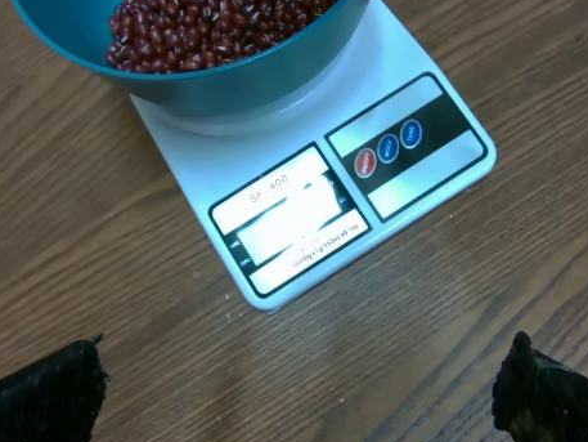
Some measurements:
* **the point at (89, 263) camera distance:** 24.5 centimeters
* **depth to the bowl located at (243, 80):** 15.9 centimeters
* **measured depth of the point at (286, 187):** 21.9 centimeters
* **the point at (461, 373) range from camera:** 20.3 centimeters
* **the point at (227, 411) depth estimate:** 21.4 centimeters
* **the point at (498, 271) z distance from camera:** 21.1 centimeters
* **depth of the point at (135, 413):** 22.1 centimeters
